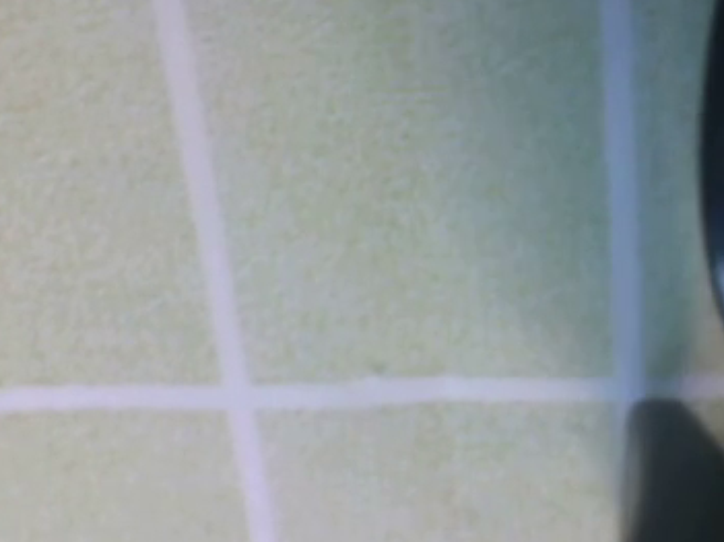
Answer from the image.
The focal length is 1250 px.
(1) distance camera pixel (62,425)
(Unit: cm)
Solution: 14.4 cm
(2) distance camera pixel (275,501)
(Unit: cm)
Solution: 14.6 cm
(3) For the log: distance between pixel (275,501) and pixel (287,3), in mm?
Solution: 57 mm
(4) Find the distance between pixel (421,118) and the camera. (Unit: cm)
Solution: 12.7 cm
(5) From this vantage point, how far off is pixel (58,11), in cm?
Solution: 12.7 cm
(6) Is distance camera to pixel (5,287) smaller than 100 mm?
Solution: no
